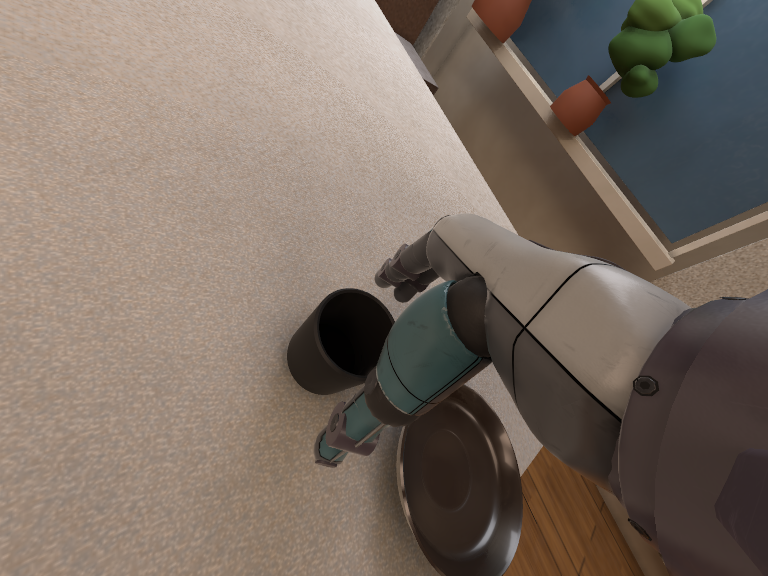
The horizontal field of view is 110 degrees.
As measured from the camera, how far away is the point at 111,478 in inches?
6.28

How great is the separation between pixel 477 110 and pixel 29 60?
8.134 feet

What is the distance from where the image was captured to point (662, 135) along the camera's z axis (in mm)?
1238

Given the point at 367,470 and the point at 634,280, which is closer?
the point at 634,280

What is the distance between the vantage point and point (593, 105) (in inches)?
47.37

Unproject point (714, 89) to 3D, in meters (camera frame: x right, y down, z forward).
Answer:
(1.360, -0.817, 1.116)

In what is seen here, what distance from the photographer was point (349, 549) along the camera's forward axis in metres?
0.208

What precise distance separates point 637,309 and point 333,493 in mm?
246

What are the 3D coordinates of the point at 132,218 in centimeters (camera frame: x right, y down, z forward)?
(-21.2, -5.8, 22.8)

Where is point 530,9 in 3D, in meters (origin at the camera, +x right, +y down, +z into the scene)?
(0.845, -1.606, 1.563)

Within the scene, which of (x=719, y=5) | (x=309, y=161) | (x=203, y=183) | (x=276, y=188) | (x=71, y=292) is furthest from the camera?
(x=719, y=5)

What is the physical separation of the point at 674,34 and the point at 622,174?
52.2 centimetres

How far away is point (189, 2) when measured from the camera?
40.0cm

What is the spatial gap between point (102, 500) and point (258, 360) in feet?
0.364

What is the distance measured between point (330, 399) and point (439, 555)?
15.4cm

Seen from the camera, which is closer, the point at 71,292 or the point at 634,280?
the point at 634,280

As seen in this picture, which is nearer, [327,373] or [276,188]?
[327,373]

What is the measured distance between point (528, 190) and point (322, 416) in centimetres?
216.4

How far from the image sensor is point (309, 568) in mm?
190

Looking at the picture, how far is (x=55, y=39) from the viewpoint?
0.261 metres

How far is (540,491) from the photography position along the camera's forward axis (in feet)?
4.716

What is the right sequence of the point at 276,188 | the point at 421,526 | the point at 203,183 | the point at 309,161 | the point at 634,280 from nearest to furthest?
the point at 634,280, the point at 421,526, the point at 203,183, the point at 276,188, the point at 309,161

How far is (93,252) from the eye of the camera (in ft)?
0.666
